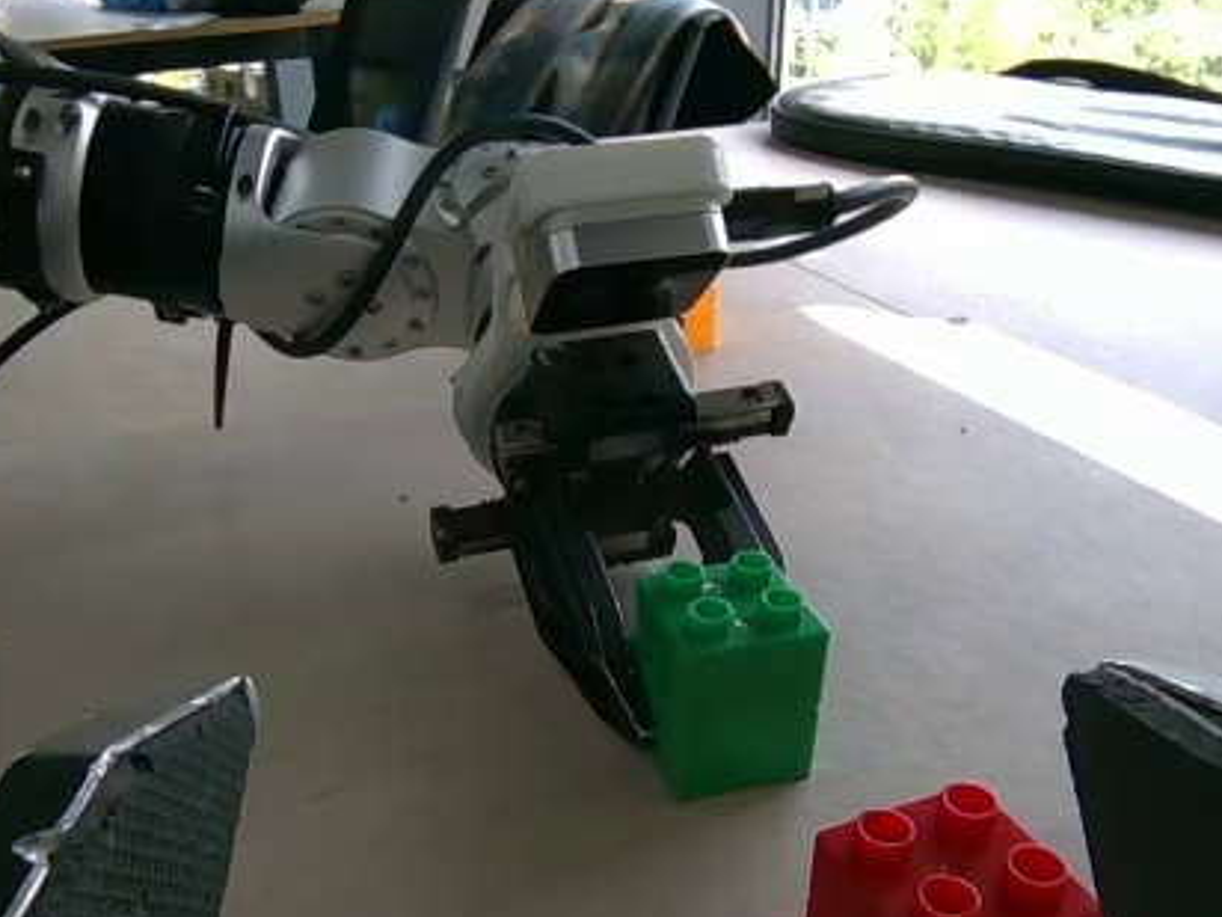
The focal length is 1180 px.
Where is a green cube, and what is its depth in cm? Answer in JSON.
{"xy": [731, 639], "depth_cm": 22.9}
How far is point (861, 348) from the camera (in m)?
0.466
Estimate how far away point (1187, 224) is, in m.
0.638
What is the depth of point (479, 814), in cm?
24.1
